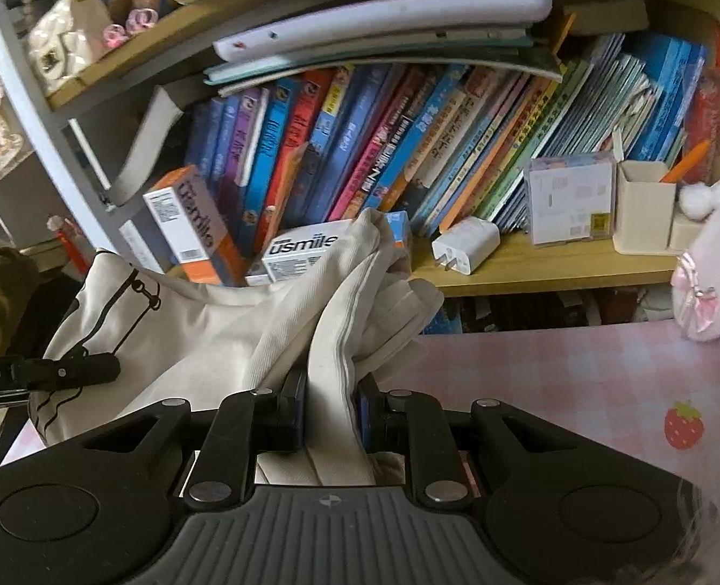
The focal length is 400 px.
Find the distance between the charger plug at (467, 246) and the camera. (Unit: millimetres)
343 mm
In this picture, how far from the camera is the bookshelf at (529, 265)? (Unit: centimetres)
34.0 cm
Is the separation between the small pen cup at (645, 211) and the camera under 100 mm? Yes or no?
no
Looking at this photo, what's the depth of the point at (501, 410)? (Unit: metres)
0.086 m
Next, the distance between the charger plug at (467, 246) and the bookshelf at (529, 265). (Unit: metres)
0.061 m
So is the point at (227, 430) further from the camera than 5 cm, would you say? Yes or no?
yes
